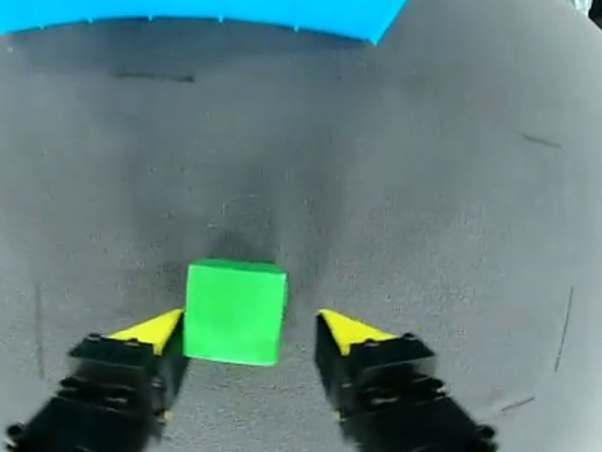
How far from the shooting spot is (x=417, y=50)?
130mm

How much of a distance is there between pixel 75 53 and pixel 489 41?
21.9 cm

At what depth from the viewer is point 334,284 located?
12.1 centimetres

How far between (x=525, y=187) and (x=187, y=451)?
205 millimetres

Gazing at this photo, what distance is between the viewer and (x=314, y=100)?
12.2 centimetres

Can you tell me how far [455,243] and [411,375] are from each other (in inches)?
2.85

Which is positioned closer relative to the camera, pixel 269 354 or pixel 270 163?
pixel 269 354

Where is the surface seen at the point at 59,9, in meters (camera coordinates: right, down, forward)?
(-0.112, -0.102, 0.093)

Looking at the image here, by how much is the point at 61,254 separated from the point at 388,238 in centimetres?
13.4

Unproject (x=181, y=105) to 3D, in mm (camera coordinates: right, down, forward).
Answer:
(-47, -47, 114)

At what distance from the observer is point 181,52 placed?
0.114 metres

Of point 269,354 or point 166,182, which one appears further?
point 166,182

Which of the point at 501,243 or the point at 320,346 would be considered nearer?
the point at 320,346

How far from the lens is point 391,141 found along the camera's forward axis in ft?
0.413

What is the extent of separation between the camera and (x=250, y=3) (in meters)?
0.108

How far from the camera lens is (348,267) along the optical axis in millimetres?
122

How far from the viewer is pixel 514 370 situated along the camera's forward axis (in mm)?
135
